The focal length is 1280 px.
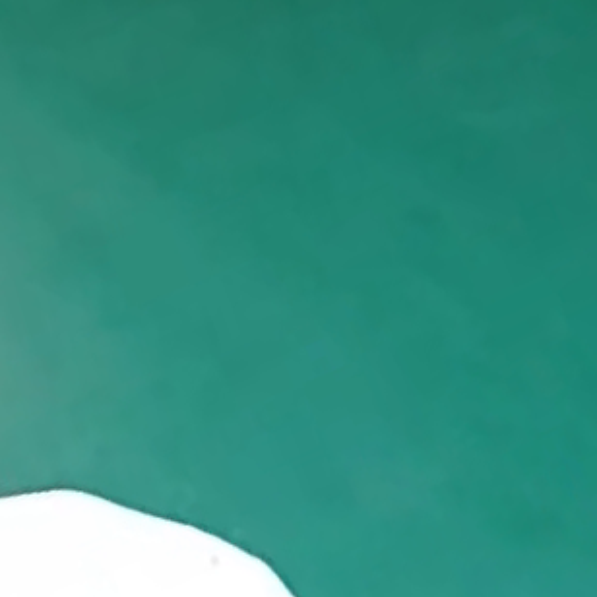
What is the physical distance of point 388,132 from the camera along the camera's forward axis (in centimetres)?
42.6

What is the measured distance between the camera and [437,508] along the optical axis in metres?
0.374

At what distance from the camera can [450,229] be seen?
41.0 cm

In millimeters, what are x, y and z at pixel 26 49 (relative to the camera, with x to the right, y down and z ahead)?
(-92, -84, 428)

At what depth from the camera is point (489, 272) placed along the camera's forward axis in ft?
1.324

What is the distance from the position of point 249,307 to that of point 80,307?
0.052 meters

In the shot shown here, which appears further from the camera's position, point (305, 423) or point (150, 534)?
point (305, 423)

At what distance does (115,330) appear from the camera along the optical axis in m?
0.389

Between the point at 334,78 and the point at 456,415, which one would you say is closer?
the point at 456,415

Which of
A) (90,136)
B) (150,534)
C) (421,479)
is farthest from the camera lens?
(90,136)

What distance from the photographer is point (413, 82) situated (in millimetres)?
436

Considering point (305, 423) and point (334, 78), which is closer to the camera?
point (305, 423)

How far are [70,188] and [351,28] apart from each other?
11.6 cm

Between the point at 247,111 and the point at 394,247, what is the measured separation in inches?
2.70

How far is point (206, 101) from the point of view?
425mm

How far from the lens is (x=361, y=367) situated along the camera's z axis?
1.283ft

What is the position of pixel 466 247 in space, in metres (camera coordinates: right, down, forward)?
(0.053, -0.016, 0.407)

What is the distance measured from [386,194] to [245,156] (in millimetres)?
48

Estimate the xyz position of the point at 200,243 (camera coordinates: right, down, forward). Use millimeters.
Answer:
(-31, -18, 405)

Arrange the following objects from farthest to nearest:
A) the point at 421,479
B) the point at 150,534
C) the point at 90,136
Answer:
the point at 90,136 → the point at 421,479 → the point at 150,534

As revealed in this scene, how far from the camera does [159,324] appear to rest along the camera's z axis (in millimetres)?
392

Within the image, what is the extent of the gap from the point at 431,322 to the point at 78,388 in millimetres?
109

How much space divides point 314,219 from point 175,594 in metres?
0.167
